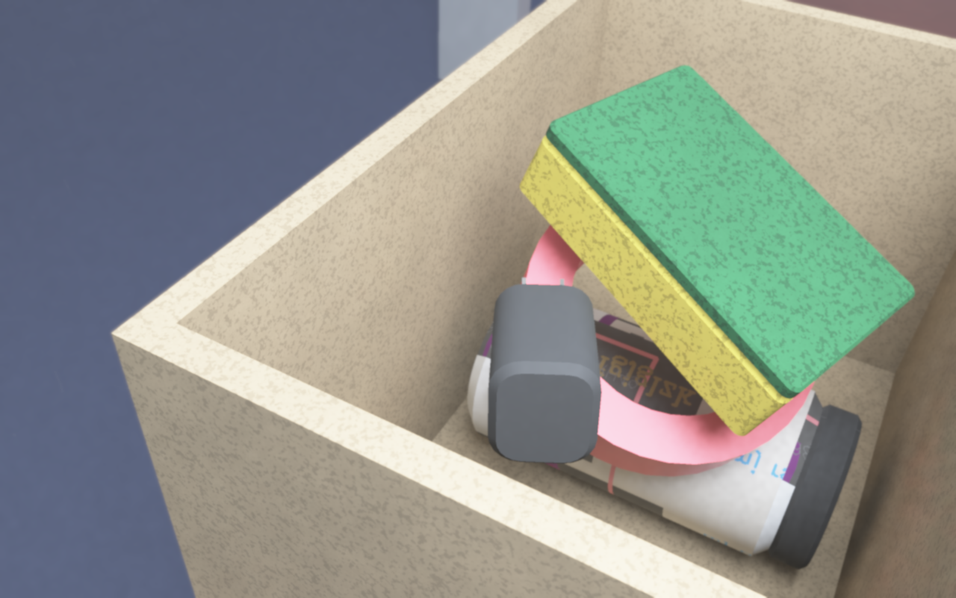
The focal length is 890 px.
Report the depth value at the spot at pixel (x=627, y=516). (Unit: m)
Answer: 0.379 metres
Report the depth value at the plug at (x=544, y=374). (Unit: m)
Answer: 0.240 metres
Report the depth value at the sponge at (x=712, y=242). (Unit: m)
Answer: 0.273 metres
Report the depth value at the spot at pixel (x=268, y=11). (Unit: m)
Answer: 2.456 metres
